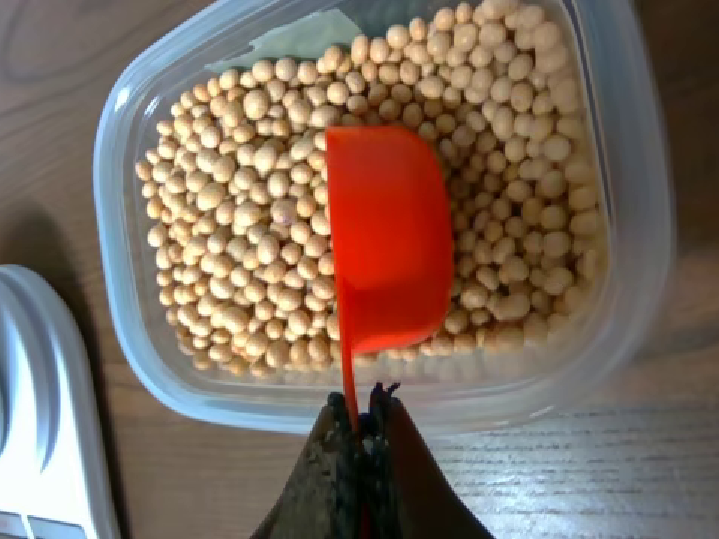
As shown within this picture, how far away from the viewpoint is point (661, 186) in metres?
0.090

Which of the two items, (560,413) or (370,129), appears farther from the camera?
(560,413)

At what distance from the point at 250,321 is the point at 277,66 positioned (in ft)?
0.253

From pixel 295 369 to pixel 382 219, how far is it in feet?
0.196

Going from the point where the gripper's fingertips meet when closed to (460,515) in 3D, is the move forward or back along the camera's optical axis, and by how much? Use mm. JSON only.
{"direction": "back", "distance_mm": 37}

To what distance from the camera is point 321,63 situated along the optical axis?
0.138 meters

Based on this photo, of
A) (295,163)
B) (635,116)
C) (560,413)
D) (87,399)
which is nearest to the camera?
(635,116)

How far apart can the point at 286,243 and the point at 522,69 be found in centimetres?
7.8

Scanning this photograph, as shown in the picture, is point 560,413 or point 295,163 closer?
point 295,163

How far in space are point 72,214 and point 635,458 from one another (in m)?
0.315

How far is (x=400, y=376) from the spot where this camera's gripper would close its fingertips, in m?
0.043

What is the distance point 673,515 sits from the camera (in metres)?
0.150

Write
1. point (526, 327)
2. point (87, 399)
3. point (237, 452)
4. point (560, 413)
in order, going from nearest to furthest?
1. point (526, 327)
2. point (560, 413)
3. point (237, 452)
4. point (87, 399)

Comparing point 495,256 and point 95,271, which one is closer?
point 495,256

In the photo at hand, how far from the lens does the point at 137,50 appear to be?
257 millimetres

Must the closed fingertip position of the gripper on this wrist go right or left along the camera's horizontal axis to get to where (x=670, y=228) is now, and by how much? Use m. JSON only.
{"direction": "right", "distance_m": 0.060}

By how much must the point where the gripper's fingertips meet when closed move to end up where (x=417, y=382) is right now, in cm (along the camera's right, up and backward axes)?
(1.8, 0.4, -3.7)

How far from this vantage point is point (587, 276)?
11.5 cm

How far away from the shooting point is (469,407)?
11.5 centimetres

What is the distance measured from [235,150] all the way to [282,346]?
2.44 inches

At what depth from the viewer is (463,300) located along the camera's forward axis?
0.418ft

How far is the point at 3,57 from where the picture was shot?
12.77 inches

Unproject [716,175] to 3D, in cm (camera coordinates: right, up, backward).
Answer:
(10.2, 2.7, -13.9)

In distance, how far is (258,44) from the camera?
0.139m

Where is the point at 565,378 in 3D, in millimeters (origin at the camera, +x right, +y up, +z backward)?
(42, -22, -101)

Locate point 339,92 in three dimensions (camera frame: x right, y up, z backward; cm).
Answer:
(-0.6, 5.0, -13.6)

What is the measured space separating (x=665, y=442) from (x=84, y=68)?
335 mm
